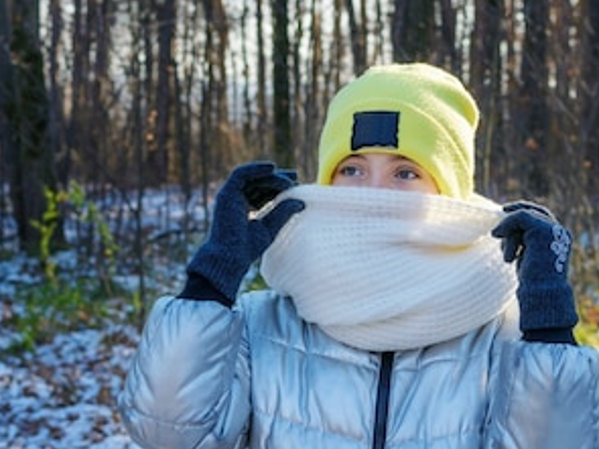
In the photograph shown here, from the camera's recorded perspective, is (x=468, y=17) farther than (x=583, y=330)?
Yes

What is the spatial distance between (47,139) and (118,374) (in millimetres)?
4733

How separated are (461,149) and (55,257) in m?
9.86

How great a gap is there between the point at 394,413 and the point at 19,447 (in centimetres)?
489

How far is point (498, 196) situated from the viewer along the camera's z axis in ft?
29.0

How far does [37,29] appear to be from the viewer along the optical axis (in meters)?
11.3

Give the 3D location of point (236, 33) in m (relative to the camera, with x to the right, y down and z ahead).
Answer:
(-1.44, -4.37, 24.98)

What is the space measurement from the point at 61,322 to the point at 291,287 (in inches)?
284

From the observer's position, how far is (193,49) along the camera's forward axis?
42.6 feet

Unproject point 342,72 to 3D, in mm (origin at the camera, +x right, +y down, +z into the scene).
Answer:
(761, -2754, 19907)

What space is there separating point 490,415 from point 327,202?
47 cm

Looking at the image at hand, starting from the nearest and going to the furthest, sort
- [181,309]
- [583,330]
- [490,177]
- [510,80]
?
[181,309] < [583,330] < [490,177] < [510,80]

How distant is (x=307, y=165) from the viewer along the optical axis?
396 inches

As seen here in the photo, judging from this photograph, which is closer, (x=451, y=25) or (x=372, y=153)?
(x=372, y=153)

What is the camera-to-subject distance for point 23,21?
11.2 metres

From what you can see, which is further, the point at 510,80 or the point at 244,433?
the point at 510,80

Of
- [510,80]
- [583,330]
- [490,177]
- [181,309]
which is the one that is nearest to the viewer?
[181,309]

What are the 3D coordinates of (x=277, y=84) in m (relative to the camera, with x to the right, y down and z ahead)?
(-0.33, -2.05, 16.01)

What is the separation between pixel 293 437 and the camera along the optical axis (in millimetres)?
1984

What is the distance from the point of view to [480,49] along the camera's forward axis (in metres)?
8.40

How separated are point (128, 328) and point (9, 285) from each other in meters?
2.71

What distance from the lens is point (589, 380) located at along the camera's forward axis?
183cm

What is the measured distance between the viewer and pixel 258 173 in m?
1.97
